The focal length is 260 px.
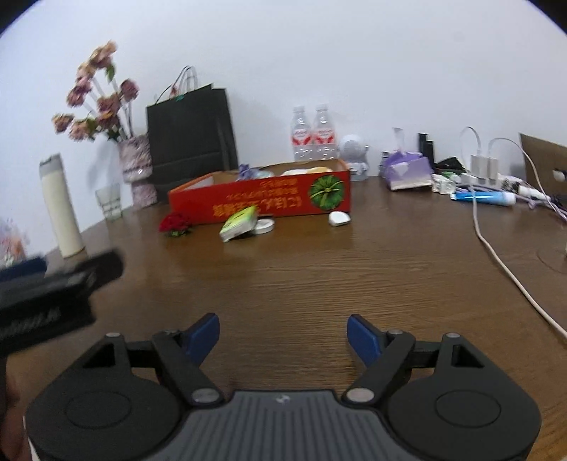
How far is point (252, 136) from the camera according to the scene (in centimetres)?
74.4

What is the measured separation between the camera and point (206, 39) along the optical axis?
1.982 ft

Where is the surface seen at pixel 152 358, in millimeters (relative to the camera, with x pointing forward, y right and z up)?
(84, -49, -38)

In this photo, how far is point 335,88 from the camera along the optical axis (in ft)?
2.108

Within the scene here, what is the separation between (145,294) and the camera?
0.262m

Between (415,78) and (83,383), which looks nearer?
(83,383)

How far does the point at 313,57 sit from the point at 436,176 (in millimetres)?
483

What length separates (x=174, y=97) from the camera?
0.618m

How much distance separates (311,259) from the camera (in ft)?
0.952

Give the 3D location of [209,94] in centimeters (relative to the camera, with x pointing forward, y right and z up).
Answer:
(59.6, -20.0, 43.6)

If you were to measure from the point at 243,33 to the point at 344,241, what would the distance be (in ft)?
2.439

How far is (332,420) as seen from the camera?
4.8cm

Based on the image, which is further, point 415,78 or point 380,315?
point 415,78

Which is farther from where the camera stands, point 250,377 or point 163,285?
point 163,285

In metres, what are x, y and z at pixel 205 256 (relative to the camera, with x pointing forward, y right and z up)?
(0.332, -0.103, -0.002)

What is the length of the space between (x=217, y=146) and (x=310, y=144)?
10.00 inches

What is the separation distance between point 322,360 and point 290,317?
0.053 m

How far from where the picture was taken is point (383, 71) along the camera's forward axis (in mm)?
594

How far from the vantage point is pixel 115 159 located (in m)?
0.828

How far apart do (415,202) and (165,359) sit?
1.610ft

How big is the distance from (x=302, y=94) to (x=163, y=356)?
782mm

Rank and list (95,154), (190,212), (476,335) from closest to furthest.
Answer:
(476,335) → (190,212) → (95,154)

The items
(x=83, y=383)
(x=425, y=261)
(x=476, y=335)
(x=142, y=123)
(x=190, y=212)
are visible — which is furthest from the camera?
(x=142, y=123)
